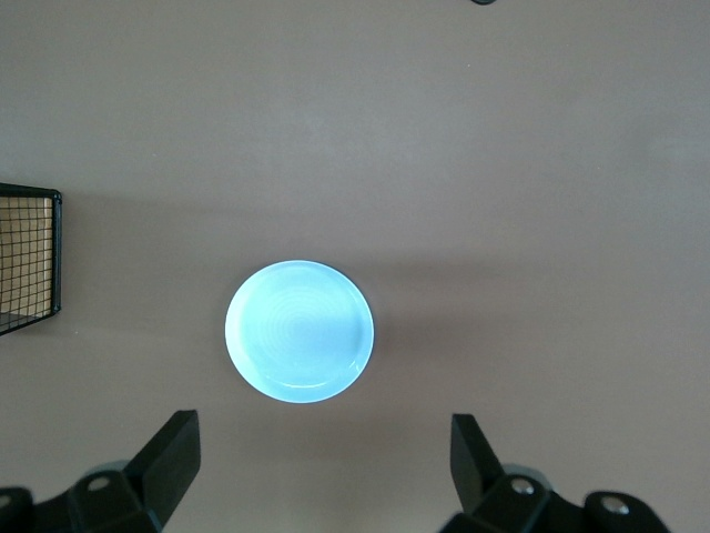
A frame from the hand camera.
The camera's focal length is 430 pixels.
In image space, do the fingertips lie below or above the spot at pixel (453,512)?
Above.
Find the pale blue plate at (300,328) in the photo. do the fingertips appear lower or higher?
Lower.
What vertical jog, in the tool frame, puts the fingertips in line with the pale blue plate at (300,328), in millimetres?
Down: 61 millimetres.
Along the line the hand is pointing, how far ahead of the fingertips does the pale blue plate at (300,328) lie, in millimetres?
Approx. 382 millimetres.
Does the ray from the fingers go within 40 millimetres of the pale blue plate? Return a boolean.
False
